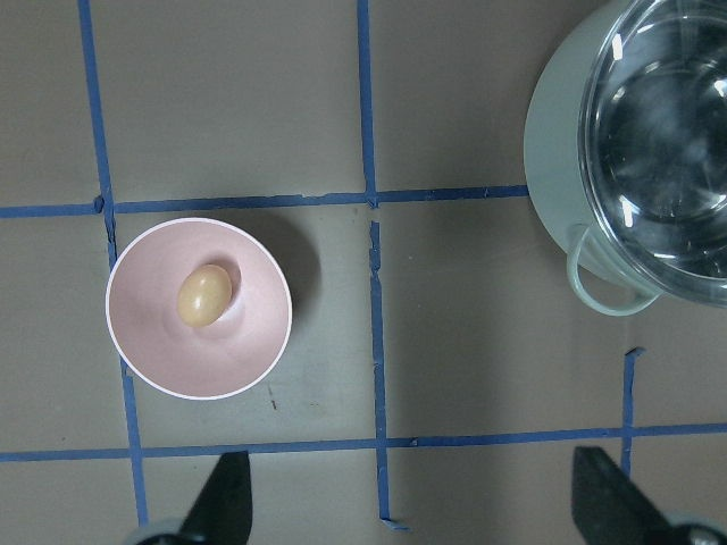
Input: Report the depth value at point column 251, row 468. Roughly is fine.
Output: Around 0.52 m.
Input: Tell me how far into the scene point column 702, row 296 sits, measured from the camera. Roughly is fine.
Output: Around 0.35 m.
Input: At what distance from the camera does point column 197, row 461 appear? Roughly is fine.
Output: Around 0.52 m.
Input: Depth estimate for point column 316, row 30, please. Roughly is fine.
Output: Around 0.45 m.
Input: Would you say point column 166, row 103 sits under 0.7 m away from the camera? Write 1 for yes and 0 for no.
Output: 1
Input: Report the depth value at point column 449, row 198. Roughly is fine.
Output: Around 0.48 m.
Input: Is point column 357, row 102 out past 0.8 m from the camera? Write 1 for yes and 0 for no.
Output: 0
